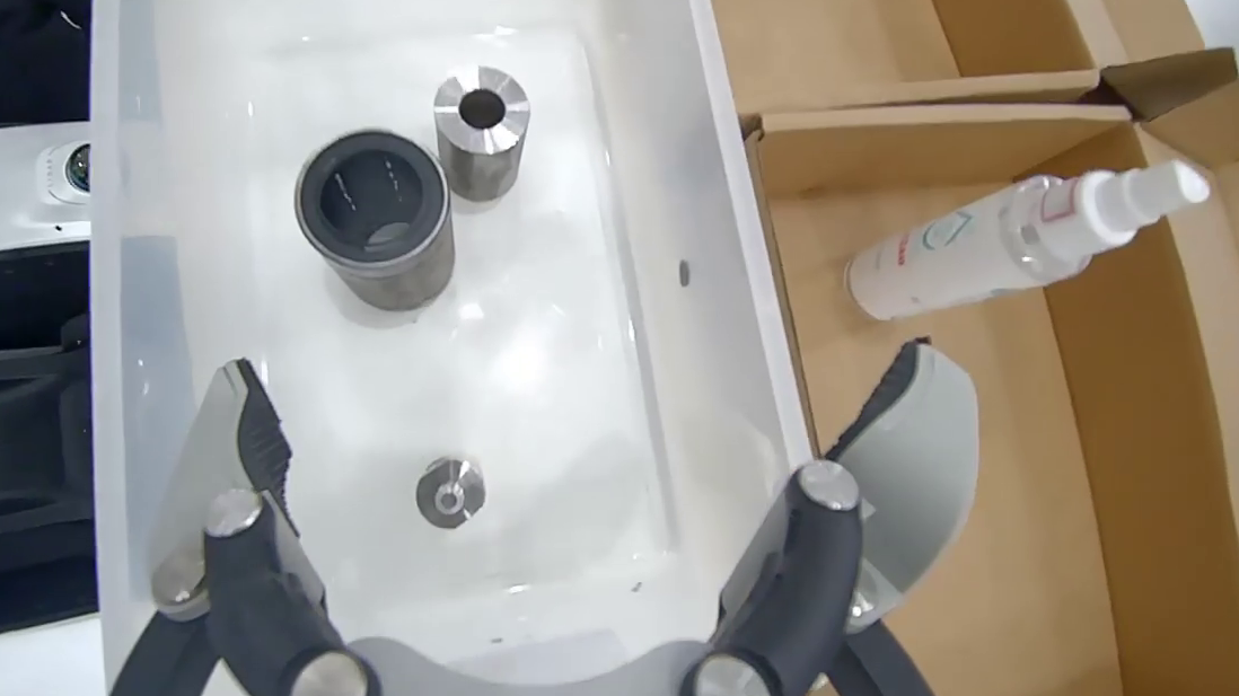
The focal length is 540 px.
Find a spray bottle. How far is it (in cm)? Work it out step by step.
Location: (992, 248)
Opposite edges: (1012, 184), (1045, 285)
Span in the image = sqrt((1045 - 1012)^2 + (285 - 184)^2) = 106 px
Physical span ≈ 3.9 cm
Depth = focal length * physical span / span in the image = 540 * 3.9 / 106 = 19.9 cm
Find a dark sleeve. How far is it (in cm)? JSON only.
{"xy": [374, 216], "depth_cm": 22.2}
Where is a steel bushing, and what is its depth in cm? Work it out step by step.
Location: (481, 135)
Opposite edges: (477, 71), (491, 199)
Span in the image = sqrt((491 - 477)^2 + (199 - 71)^2) = 129 px
Physical span ≈ 5.5 cm
Depth = focal length * physical span / span in the image = 540 * 5.5 / 129 = 23.0 cm
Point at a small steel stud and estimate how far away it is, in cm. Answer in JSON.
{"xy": [451, 491], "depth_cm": 19.5}
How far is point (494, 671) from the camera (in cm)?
22.4
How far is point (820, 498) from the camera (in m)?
0.08
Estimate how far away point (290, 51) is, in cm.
25.9
